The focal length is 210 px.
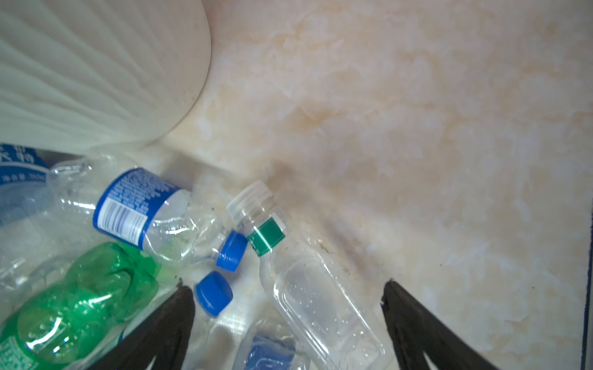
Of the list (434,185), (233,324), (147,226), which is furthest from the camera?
(434,185)

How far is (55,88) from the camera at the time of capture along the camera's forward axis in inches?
4.39

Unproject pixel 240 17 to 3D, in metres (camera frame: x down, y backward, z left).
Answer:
(-0.167, -0.235, 0.053)

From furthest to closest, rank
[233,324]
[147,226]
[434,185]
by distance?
[434,185] > [233,324] > [147,226]

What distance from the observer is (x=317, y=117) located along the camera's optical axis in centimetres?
22.5

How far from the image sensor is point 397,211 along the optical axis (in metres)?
0.218

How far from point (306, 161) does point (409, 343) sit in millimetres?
161

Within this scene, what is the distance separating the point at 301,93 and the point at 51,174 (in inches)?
8.97

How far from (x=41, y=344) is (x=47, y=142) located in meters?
0.132

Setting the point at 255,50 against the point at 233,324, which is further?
the point at 255,50

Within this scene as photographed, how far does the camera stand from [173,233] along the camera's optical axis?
0.160m

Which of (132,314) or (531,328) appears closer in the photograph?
(132,314)

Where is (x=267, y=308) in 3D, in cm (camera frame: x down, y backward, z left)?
(12.2, -20.3, 2.0)

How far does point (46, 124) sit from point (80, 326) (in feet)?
0.440

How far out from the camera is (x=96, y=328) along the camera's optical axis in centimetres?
15.4

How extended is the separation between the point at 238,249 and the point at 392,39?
270 millimetres

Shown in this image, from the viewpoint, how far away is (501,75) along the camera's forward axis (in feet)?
0.783

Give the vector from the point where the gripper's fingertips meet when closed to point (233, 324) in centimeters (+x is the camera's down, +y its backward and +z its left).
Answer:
(8.4, -10.6, 5.2)

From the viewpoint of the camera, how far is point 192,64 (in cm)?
19.2

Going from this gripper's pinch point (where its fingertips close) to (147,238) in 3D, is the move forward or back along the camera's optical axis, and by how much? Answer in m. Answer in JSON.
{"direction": "forward", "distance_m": 0.059}

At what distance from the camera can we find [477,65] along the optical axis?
0.239 metres

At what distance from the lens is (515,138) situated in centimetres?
23.1

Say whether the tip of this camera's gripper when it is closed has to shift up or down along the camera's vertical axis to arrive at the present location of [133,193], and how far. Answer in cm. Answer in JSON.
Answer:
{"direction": "up", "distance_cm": 3.8}

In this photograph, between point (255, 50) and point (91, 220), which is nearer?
point (91, 220)

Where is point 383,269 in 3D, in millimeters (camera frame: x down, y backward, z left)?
(89, -211, -97)

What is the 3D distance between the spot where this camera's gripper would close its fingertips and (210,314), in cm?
11.3

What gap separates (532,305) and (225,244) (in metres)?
0.312
